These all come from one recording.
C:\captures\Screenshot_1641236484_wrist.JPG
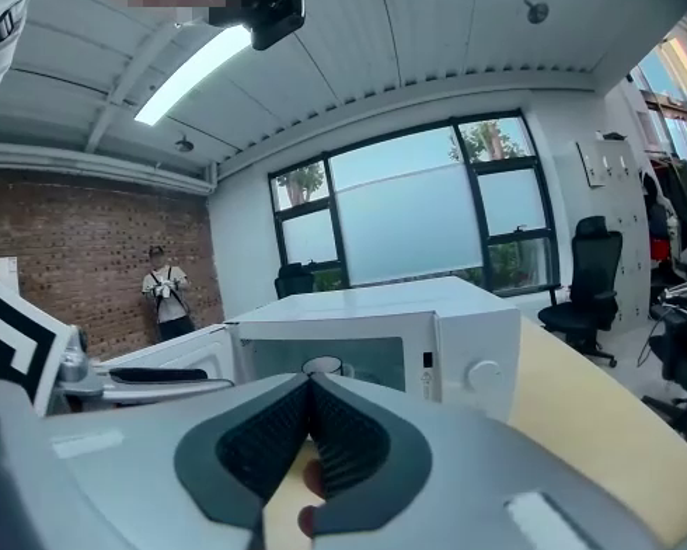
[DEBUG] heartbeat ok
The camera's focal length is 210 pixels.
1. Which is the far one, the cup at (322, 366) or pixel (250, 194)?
Pixel (250, 194).
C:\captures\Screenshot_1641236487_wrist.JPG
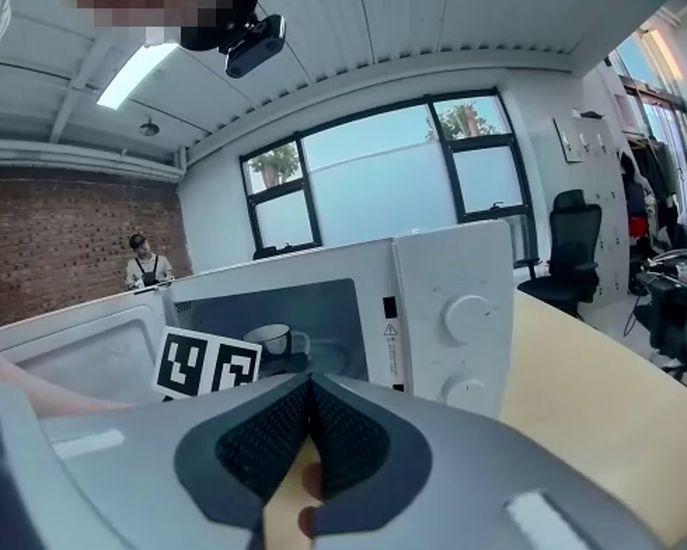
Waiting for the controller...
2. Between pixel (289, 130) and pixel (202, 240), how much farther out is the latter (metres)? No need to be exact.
~0.4 meters.
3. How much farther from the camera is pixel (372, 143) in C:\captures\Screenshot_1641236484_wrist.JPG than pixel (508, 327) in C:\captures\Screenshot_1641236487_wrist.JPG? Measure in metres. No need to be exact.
2.3 meters.
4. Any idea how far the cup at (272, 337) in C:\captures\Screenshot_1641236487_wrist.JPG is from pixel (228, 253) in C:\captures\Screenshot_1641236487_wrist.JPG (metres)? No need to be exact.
~2.9 meters.
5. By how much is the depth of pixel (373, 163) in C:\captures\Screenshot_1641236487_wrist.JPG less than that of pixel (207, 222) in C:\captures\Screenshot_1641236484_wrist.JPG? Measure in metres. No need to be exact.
0.6 meters.
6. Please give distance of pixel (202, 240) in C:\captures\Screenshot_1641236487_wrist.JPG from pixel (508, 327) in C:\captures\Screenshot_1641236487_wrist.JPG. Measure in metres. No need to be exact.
~3.5 meters.
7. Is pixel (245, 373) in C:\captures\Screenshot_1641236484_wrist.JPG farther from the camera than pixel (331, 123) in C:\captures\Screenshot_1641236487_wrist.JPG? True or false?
False.
